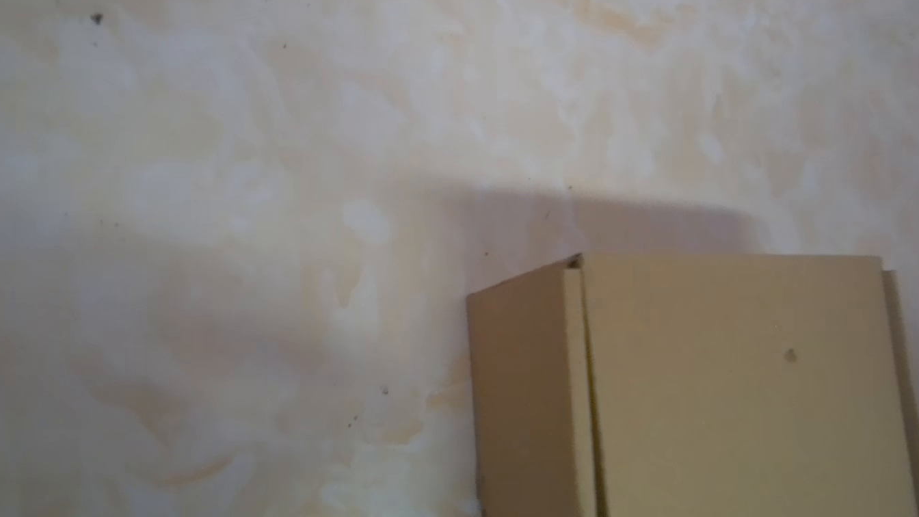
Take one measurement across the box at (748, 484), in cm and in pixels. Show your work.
Physical size ≈ 14.9 cm
Edges: (481, 501), (914, 475)
Size in pixels = √((914 − 481)² + (501 − 475)²) = 434 px
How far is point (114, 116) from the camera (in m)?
0.122
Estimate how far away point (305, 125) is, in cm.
14.1
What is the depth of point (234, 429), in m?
0.126
